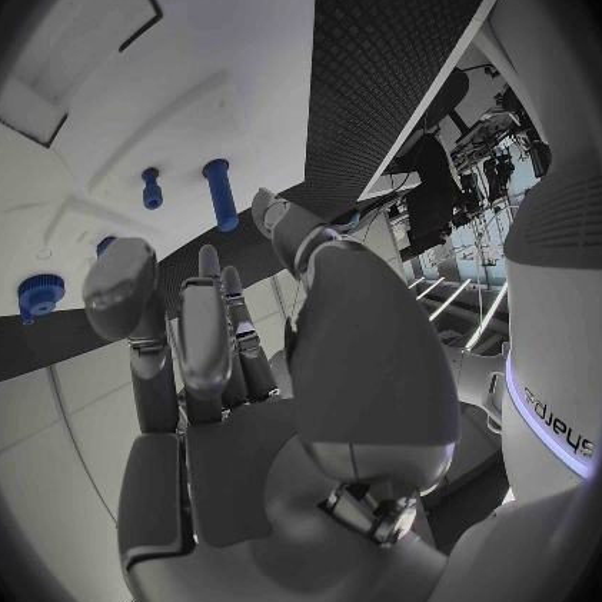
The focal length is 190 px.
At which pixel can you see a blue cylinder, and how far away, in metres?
(220,195), 0.124 metres

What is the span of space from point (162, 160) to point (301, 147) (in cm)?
12.6

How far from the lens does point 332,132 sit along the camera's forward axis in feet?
0.552

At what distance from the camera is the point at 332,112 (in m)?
0.140

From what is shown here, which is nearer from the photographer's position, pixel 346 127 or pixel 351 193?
pixel 346 127

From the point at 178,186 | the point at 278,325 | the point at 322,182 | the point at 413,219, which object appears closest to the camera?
the point at 178,186

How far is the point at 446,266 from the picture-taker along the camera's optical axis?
3986mm

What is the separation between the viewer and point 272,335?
1500 millimetres

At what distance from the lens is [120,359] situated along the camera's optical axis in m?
0.881

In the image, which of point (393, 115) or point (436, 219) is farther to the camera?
point (436, 219)

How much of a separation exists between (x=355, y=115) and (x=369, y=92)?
0.091 feet

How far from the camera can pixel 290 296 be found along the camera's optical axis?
1537 mm

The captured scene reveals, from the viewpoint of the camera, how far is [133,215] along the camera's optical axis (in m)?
0.116

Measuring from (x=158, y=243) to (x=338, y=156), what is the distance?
0.242 m

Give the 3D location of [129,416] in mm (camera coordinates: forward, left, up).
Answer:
(851, 1089, -626)

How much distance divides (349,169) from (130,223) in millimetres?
294

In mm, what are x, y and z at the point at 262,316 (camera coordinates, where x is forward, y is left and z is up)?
(1482, 299, -100)

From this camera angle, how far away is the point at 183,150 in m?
0.096
